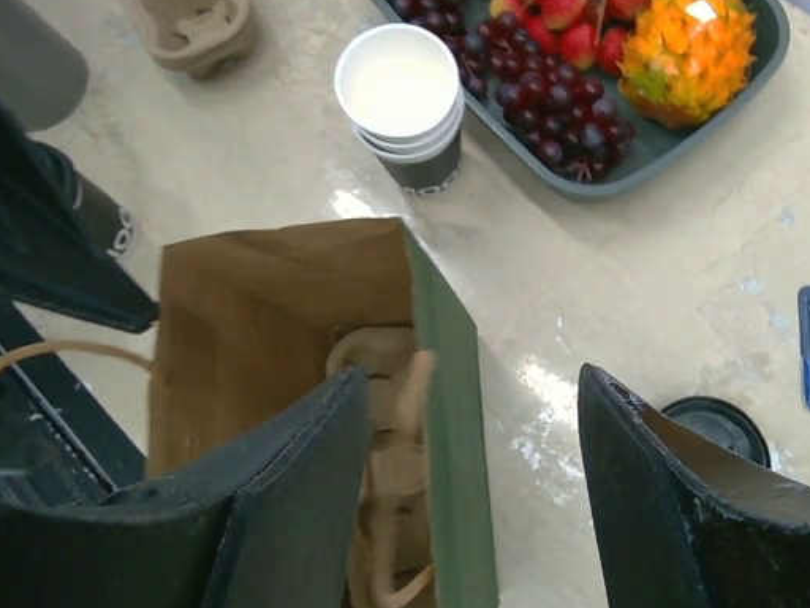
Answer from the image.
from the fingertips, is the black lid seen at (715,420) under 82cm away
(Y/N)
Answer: Y
